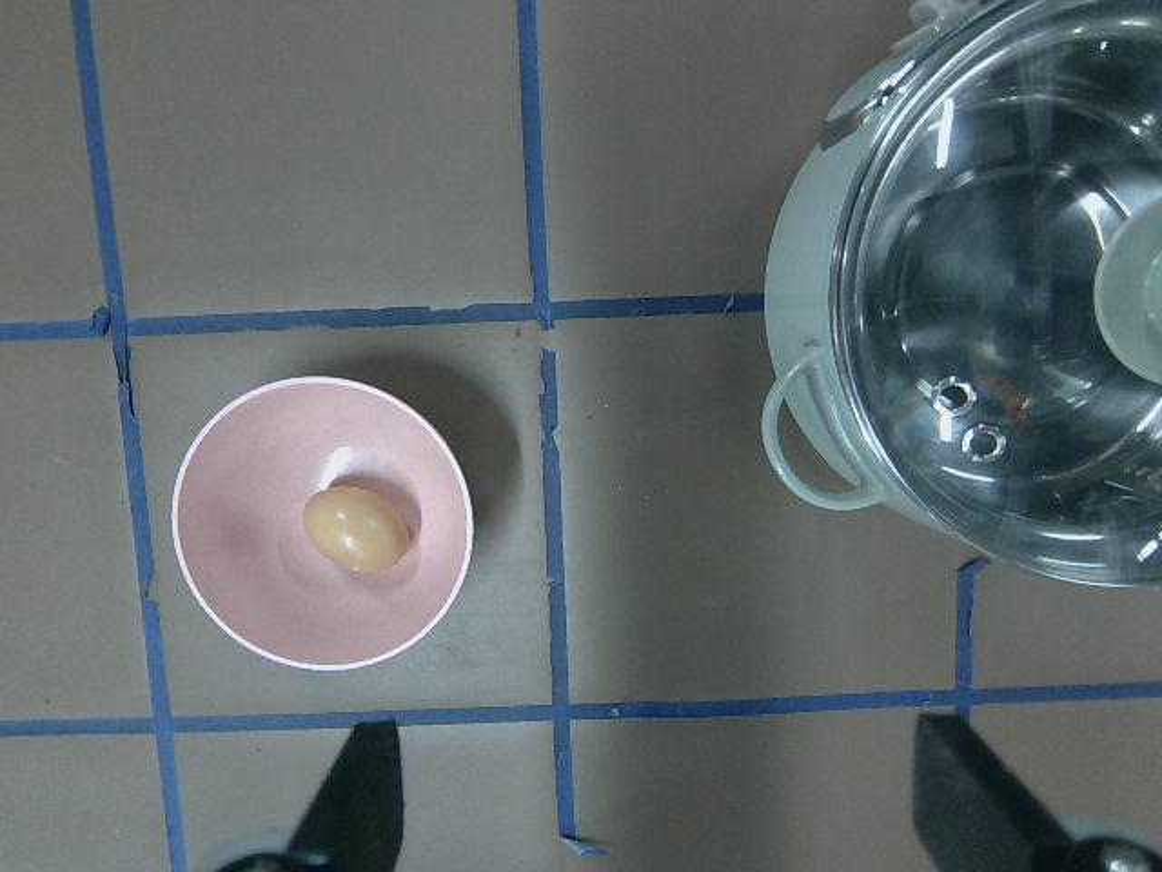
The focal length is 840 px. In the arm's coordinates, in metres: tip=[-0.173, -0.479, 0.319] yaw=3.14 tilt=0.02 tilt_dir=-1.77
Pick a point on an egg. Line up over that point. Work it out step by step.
Egg: at (353, 525)
Where the gripper would land: (610, 485)
Error right in the picture ~ -0.138 m
Error up in the picture ~ -0.013 m
Picture right, in the arm's axes = (cos(yaw), sin(yaw)) = (cos(3.14), sin(3.14)) = (-1.000, 0.002)
Picture up, in the arm's axes = (-sin(yaw), cos(yaw)) = (-0.002, -1.000)
Move = error right * picture right + error up * picture up = -0.138 * (-1.000, 0.002) + (-0.013) * (-0.002, -1.000) = (0.138, 0.013) m
Target = tip + move = (-0.173, -0.479) + (0.138, 0.013) = (-0.035, -0.466) m
Distance to move = sqrt(0.138**2 + 0.013**2) = 0.139 m
Lined up already (within 0.02 m)? 0.139 >= 0.02, so no
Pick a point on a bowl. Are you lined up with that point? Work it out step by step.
Bowl: at (296, 436)
Where the gripper would land: (610, 485)
Error right in the picture ~ -0.173 m
Error up in the picture ~ 0.034 m
Picture right, in the arm's axes = (cos(yaw), sin(yaw)) = (cos(3.14), sin(3.14)) = (-1.000, 0.002)
Picture up, in the arm's axes = (-sin(yaw), cos(yaw)) = (-0.002, -1.000)
Move = error right * picture right + error up * picture up = -0.173 * (-1.000, 0.002) + 0.034 * (-0.002, -1.000) = (0.173, -0.034) m
Target = tip + move = (-0.173, -0.479) + (0.173, -0.034) = (0.000, -0.513) m
Distance to move = sqrt(0.173**2 + (-0.034)**2) = 0.176 m
Lined up (within 0.02 m)? 0.176 >= 0.02, so no
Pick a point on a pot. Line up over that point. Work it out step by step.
Pot: at (966, 262)
Where the gripper would land: (610, 485)
Error right in the picture ~ 0.154 m
Error up in the picture ~ 0.110 m
Picture right, in the arm's axes = (cos(yaw), sin(yaw)) = (cos(3.14), sin(3.14)) = (-1.000, 0.002)
Picture up, in the arm's axes = (-sin(yaw), cos(yaw)) = (-0.002, -1.000)
Move = error right * picture right + error up * picture up = 0.154 * (-1.000, 0.002) + 0.110 * (-0.002, -1.000) = (-0.154, -0.110) m
Target = tip + move = (-0.173, -0.479) + (-0.154, -0.110) = (-0.327, -0.589) m
Distance to move = sqrt((-0.154)**2 + (-0.110)**2) = 0.189 m
Lined up already (within 0.02 m)? 0.189 >= 0.02, so no
